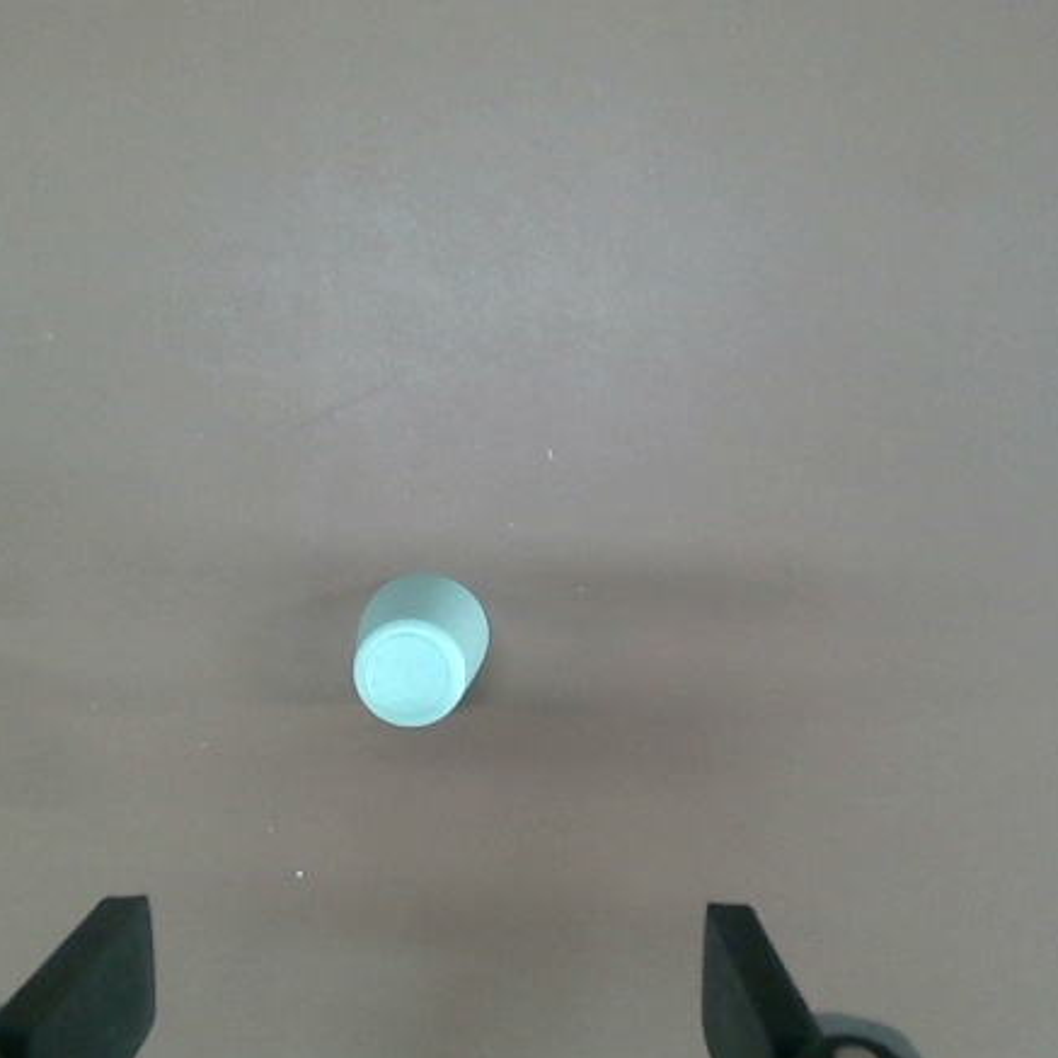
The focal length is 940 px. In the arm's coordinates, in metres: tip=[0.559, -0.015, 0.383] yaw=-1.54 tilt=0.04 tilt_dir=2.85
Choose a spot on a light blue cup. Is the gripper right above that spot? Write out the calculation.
Light blue cup: pixel (422, 647)
Spot straight below the gripper: (483, 585)
Offset right in the image ≈ -0.029 m
Offset up in the image ≈ -0.017 m
Image right, in the arm's axes = (cos(yaw), sin(yaw)) = (cos(-1.54), sin(-1.54)) = (0.031, -1.000)
Image up, in the arm's axes = (-sin(yaw), cos(yaw)) = (1.000, 0.031)
Move = offset right * image right + offset up * image up = -0.029 * (0.031, -1.000) + (-0.017) * (1.000, 0.031) = (-0.018, 0.028) m
New position = tip + move = (0.559, -0.015) + (-0.018, 0.028) = (0.541, 0.013) m
Distance to move = sqrt((-0.018)^2 + 0.028^2) = 0.033 m
Lined up (within 0.02 m)? 0.033 >= 0.02, so no
